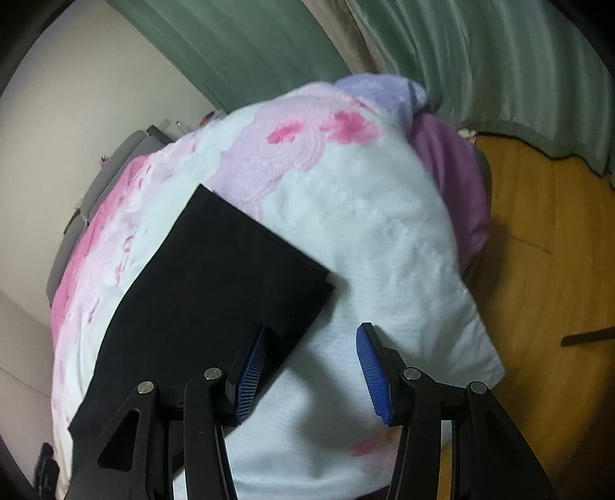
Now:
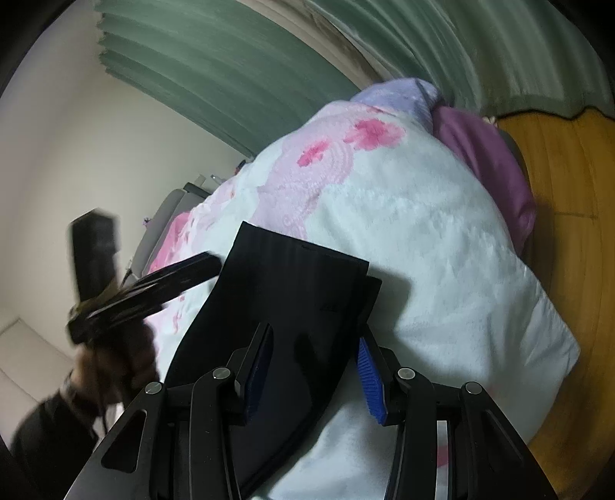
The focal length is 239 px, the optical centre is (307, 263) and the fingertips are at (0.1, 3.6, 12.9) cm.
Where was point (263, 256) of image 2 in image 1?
[214, 226]
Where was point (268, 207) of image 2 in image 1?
[227, 175]
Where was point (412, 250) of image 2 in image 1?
[362, 252]
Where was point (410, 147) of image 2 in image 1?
[383, 151]
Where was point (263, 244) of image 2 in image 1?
[216, 213]
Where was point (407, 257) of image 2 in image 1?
[356, 258]
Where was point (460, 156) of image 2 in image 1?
[429, 167]
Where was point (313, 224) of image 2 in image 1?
[269, 206]
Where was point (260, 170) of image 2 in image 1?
[228, 133]
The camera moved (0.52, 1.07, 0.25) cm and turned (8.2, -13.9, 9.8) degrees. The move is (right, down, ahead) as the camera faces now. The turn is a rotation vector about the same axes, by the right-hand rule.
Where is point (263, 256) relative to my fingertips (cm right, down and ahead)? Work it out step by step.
Match in image 1: (214, 226)
Lens distortion: too large to triangulate
Depth by eye ≈ 17.7 cm
Right of the camera = (x - centre x) · depth / focal length = (263 - 307) · 17.7 / 239 = -3.3 cm
Down from the camera = (y - centre y) · depth / focal length = (256 - 263) · 17.7 / 239 = -0.5 cm
From the fingertips = (right, down, depth) - fingertips = (-3.3, -0.5, 17.7) - (0.1, 3.6, 12.9) = (-3.4, -4.1, 4.8) cm
Between the fingers? no
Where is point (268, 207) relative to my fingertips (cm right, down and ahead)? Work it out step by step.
Match in image 1: (227, 175)
Lens distortion: too large to triangulate
Depth by eye ≈ 20.7 cm
Right of the camera ≈ -3.5 cm
Down from the camera ≈ -5.0 cm
From the fingertips = (right, down, depth) - fingertips = (-3.5, -5.0, 20.7) - (0.1, 3.6, 12.9) = (-3.6, -8.6, 7.8) cm
Between the fingers? no
